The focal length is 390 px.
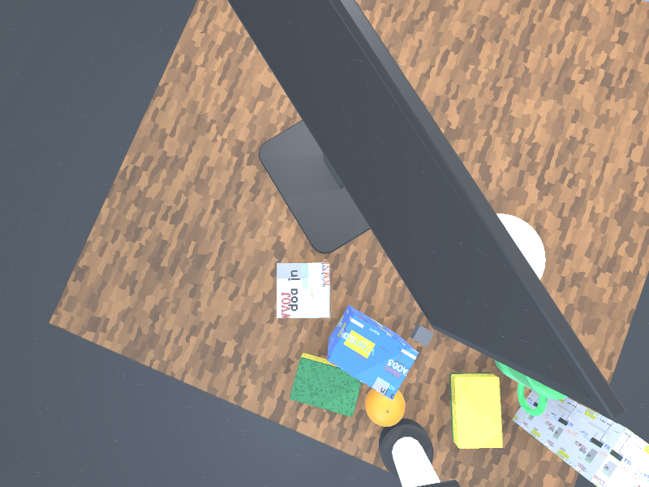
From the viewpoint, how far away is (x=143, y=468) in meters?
1.402

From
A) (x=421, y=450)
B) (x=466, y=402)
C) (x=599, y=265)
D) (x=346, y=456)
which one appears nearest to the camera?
(x=421, y=450)

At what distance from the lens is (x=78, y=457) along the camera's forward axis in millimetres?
1411

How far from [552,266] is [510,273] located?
0.530 m

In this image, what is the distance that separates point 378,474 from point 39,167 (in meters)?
1.701

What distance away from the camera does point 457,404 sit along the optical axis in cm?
60.4

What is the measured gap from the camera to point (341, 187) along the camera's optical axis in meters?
0.646

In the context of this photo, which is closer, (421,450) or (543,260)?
(421,450)

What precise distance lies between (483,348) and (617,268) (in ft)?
1.543

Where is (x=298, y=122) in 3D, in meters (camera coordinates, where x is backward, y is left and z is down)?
(-0.668, 0.044, -0.205)

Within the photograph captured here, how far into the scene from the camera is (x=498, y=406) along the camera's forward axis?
602 mm

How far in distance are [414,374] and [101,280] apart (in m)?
0.544

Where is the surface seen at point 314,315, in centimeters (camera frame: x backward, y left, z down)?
(-50.9, 1.3, 9.3)

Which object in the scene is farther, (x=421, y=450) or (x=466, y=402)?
(x=466, y=402)

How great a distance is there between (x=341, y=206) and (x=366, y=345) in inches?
10.12

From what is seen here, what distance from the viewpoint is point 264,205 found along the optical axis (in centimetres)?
66.7

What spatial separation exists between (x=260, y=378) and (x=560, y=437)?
1.427 ft

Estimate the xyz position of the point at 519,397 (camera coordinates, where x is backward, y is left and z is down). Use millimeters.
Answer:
(-599, -298, 235)

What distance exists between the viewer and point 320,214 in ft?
2.145

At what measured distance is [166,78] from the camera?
69.1 cm

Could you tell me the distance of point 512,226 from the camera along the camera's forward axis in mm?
643

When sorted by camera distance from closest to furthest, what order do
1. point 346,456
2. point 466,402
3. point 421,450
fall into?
1. point 421,450
2. point 466,402
3. point 346,456
